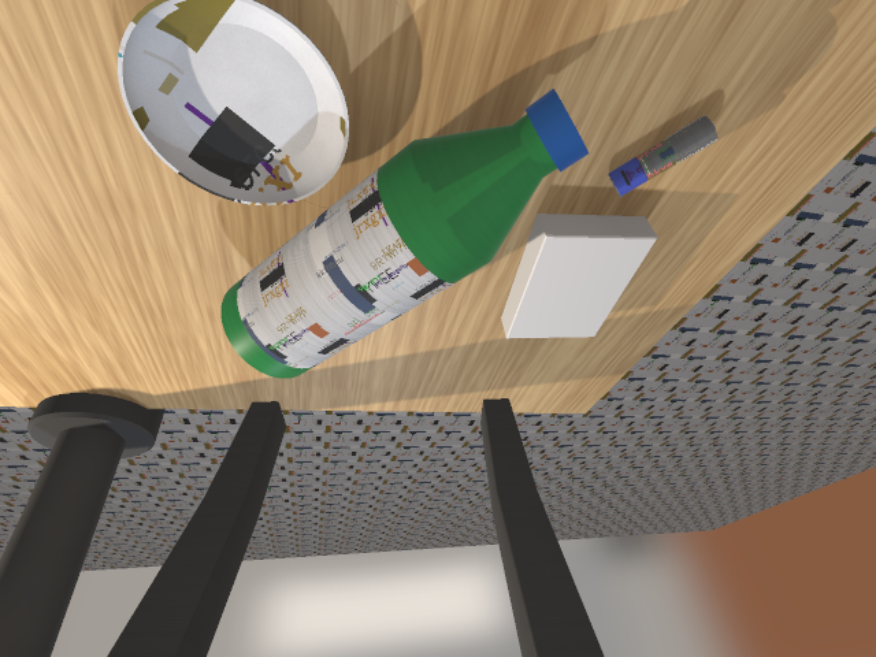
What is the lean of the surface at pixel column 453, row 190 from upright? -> 41 degrees
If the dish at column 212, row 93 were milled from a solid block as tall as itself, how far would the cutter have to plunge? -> 1.3 cm
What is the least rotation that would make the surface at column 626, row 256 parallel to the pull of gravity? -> 90 degrees
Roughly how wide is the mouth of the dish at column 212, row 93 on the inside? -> 8.4 cm
